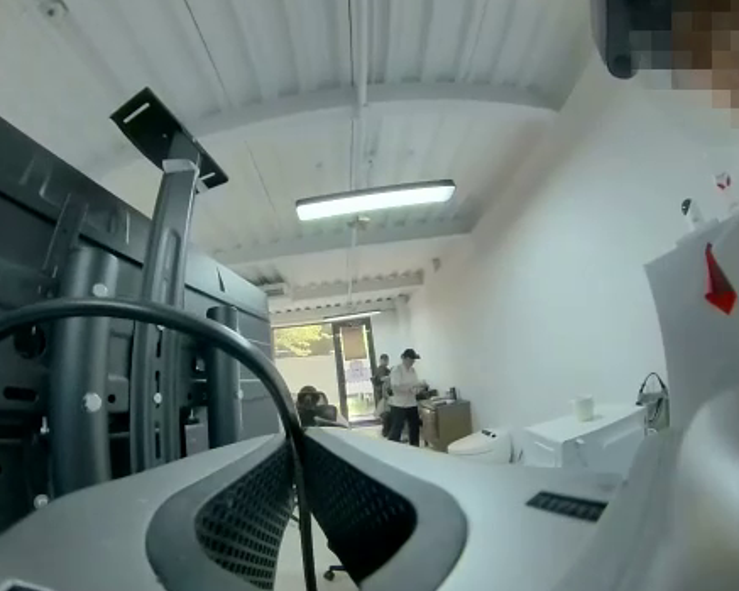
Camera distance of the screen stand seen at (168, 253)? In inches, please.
10.8 in
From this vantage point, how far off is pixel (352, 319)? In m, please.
4.736 m
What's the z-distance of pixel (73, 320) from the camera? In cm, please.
11.4 cm
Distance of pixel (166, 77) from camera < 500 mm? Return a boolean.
false
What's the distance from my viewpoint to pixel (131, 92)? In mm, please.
812 mm
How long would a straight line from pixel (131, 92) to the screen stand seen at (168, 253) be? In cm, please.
163.0 cm
